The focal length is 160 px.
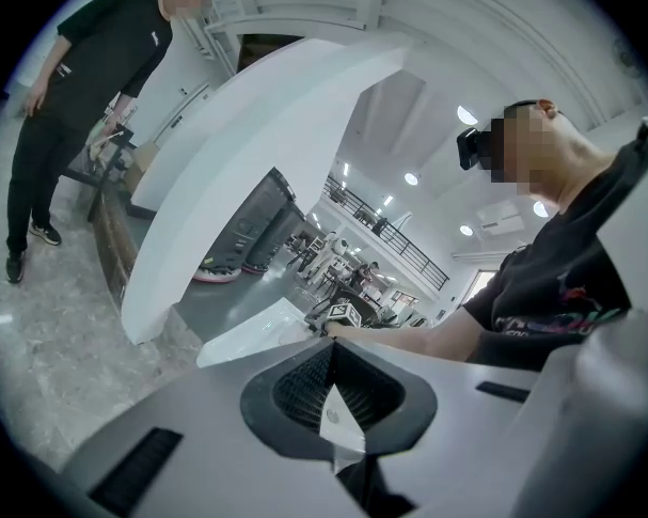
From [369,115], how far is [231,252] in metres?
6.339

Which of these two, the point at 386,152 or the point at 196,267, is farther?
the point at 386,152

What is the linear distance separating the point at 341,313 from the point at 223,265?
1.164 m

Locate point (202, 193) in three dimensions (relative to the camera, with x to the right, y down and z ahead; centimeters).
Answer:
(-47.2, -24.9, 51.6)

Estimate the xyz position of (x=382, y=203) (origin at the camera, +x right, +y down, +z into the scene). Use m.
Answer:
(2.328, -2.218, 5.975)

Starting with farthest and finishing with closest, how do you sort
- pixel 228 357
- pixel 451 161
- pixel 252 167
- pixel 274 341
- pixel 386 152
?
pixel 386 152
pixel 451 161
pixel 252 167
pixel 274 341
pixel 228 357

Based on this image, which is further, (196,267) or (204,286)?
(204,286)

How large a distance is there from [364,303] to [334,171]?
6278 mm

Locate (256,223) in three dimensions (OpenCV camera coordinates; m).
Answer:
(-0.554, -0.288, 1.258)

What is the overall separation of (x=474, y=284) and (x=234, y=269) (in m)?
6.929

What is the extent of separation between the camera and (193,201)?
0.518 m

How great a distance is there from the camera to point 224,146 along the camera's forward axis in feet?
1.711

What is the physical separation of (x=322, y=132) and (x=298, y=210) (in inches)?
55.72

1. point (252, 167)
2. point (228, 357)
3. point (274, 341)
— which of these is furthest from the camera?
point (252, 167)

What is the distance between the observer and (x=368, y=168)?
5759mm

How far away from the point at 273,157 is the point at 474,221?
6.540m

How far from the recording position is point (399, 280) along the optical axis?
5.767 meters

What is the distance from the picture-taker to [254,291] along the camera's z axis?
5.651 feet

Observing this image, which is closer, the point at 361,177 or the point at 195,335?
the point at 195,335

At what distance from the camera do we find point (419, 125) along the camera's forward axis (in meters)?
3.556

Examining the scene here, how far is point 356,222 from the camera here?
570.8 cm

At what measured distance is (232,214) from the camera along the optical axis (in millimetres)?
740

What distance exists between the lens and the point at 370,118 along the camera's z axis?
4.443 metres
